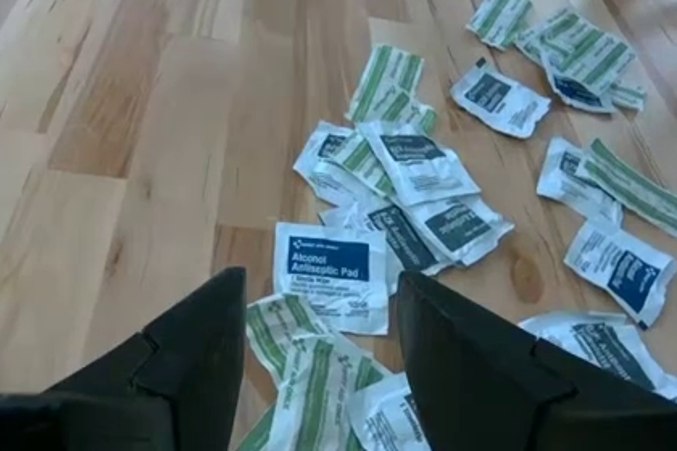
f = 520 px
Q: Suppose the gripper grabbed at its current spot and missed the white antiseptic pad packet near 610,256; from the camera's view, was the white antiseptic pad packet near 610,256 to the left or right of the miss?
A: Right.
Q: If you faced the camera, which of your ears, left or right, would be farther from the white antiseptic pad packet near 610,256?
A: Right.
